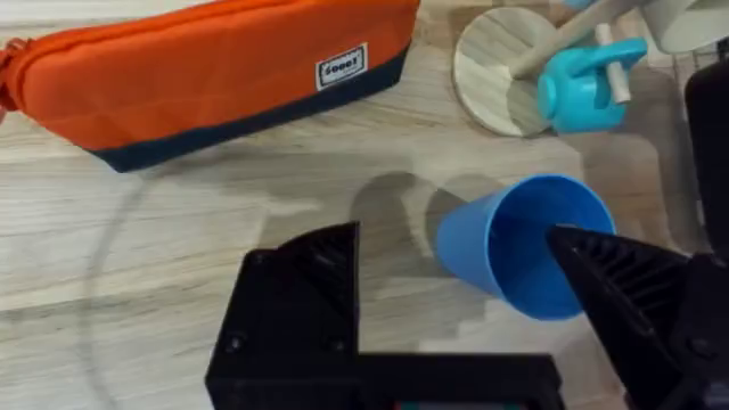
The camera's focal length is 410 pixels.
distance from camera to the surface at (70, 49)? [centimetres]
That's 18.8 centimetres.
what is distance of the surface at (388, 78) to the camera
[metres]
Depth: 0.297 metres.
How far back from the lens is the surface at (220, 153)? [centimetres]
I'd estimate 28.7 centimetres.
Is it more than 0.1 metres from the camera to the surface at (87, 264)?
Yes.
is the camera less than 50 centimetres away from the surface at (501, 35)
Yes.
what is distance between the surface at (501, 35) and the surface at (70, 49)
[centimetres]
About 28.3 centimetres apart.
